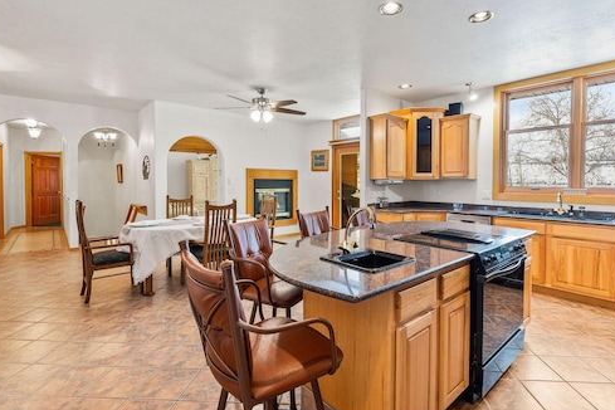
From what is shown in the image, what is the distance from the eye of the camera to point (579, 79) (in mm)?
3582

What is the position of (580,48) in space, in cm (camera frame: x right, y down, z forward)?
(274, -157, 300)

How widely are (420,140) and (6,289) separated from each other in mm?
5506

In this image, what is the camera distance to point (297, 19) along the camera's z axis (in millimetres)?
2668

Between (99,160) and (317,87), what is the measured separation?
6789 mm

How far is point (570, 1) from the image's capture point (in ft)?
7.27

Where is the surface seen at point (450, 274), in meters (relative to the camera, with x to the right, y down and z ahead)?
(0.75, 0.36, 1.68)

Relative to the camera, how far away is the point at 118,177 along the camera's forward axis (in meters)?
8.66

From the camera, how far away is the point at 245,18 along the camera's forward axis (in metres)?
2.69

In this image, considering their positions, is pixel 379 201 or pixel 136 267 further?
pixel 379 201

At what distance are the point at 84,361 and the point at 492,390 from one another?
109 inches

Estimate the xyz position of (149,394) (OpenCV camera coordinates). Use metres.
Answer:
(-0.95, 1.14, 2.13)

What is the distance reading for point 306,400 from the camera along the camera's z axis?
198cm

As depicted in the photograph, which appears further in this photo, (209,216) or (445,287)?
(209,216)

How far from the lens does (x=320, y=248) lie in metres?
2.07

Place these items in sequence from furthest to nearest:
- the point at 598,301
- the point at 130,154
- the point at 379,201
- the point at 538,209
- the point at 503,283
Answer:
the point at 130,154 > the point at 379,201 > the point at 538,209 > the point at 598,301 > the point at 503,283

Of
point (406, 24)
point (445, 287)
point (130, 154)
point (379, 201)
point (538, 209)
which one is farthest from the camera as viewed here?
point (130, 154)

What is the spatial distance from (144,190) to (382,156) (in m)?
4.54

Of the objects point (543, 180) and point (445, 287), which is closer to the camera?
point (445, 287)

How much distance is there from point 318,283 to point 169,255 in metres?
2.87

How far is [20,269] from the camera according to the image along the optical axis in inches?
196

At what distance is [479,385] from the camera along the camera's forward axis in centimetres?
190

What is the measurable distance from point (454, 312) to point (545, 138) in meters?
3.50
